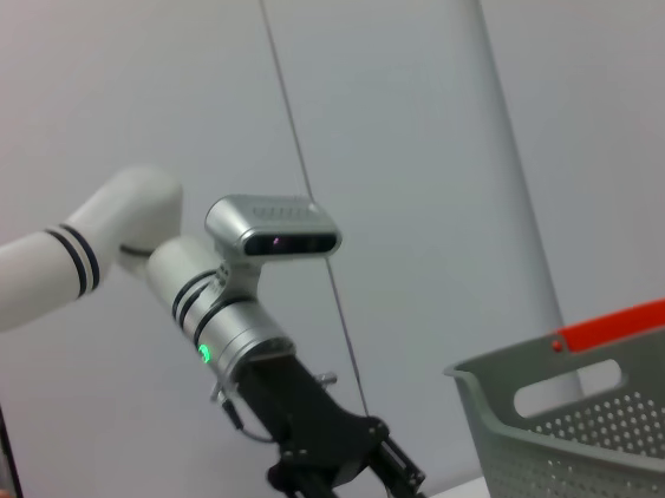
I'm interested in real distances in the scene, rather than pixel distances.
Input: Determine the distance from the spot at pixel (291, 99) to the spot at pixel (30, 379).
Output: Close to 44 centimetres.
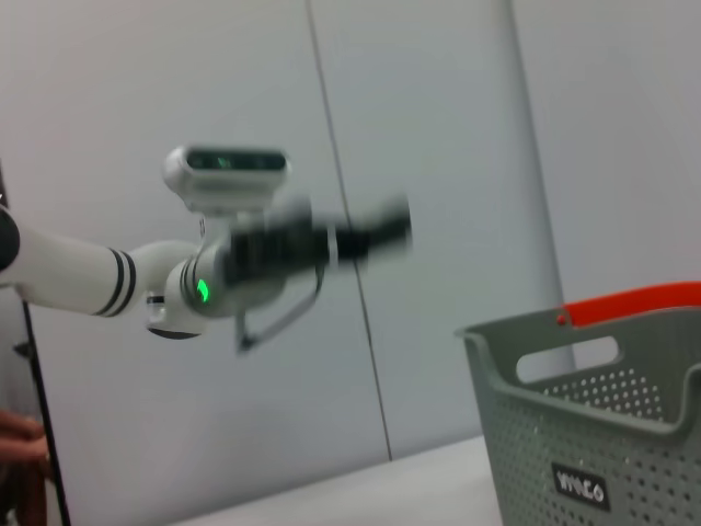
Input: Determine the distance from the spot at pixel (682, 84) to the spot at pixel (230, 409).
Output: Close to 63 centimetres.
